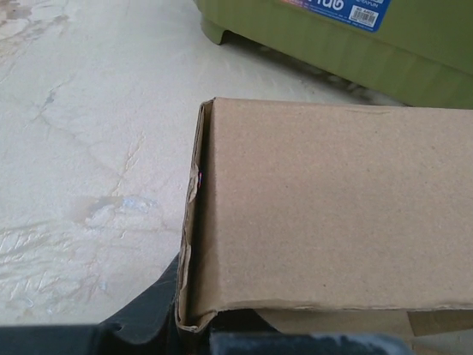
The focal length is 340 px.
- If the camera stays put, does the blue label at (364, 15) need to go right or left to end up horizontally centred?
= left
- Answer right or left: which side of the box at (336, 218) is the gripper on in the image?
= left
- Toward the box at (336, 218): does the blue label at (364, 15) go closer to the camera or farther from the camera?
= closer
- Toward the blue label at (364, 15) in the image: is the box at (336, 218) moved up or down?
= up
